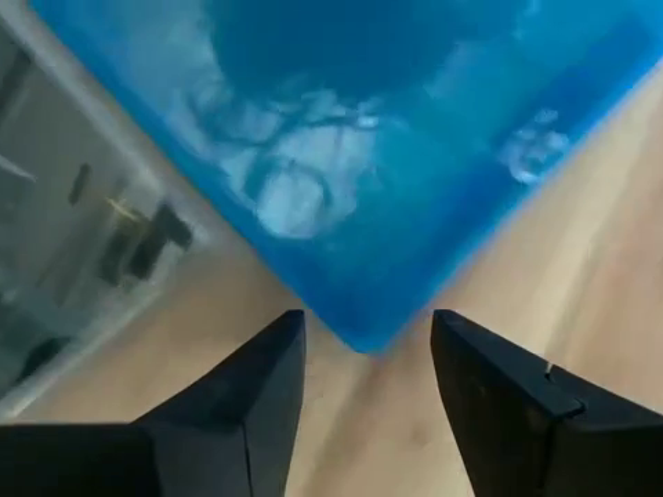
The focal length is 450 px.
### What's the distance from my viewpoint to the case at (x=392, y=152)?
It's about 122 millimetres away.

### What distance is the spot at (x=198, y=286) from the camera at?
111 millimetres or so.

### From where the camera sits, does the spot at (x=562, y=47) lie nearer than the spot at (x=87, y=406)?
No

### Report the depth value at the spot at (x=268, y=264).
Looks like 114 millimetres.

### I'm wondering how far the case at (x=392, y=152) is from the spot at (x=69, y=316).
About 91 millimetres.

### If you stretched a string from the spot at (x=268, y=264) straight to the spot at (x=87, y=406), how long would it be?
Roughly 54 millimetres in a straight line.

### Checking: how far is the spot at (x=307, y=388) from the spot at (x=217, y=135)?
About 68 millimetres apart.

